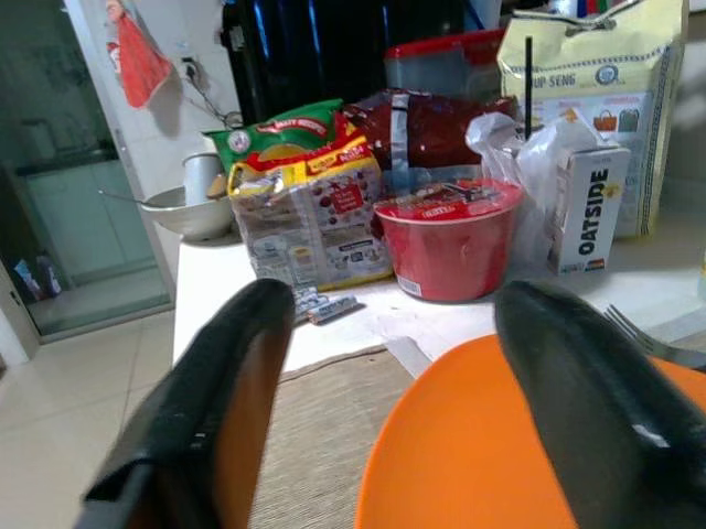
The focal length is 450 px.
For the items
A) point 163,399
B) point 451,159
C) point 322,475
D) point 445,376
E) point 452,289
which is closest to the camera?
point 163,399

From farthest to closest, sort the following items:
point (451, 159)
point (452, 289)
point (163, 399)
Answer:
point (451, 159)
point (452, 289)
point (163, 399)

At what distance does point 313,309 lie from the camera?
402 millimetres

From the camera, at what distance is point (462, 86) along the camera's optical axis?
0.505m

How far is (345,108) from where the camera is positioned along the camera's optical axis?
1.719ft

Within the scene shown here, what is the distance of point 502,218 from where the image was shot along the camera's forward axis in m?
0.367

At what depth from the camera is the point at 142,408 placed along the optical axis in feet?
0.204

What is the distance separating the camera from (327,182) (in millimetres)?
410

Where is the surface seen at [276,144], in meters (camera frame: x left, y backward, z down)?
(0.086, -0.479, -0.126)

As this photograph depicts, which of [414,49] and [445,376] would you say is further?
[414,49]

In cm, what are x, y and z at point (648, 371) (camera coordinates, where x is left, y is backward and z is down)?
(-4.2, -6.4, 1.6)

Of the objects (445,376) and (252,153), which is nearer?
(445,376)

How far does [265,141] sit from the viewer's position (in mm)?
483

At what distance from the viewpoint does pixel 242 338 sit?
7.4 centimetres

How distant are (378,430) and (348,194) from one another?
222 millimetres

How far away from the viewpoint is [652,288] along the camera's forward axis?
1.223 ft

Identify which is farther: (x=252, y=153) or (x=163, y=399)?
(x=252, y=153)

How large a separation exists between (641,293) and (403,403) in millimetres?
237

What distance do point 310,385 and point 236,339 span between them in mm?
253

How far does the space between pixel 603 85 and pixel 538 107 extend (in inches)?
2.36

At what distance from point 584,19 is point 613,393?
0.511 metres

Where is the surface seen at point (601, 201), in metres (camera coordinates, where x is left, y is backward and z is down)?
(-0.208, -0.374, -0.052)

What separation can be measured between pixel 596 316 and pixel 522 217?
0.344 metres
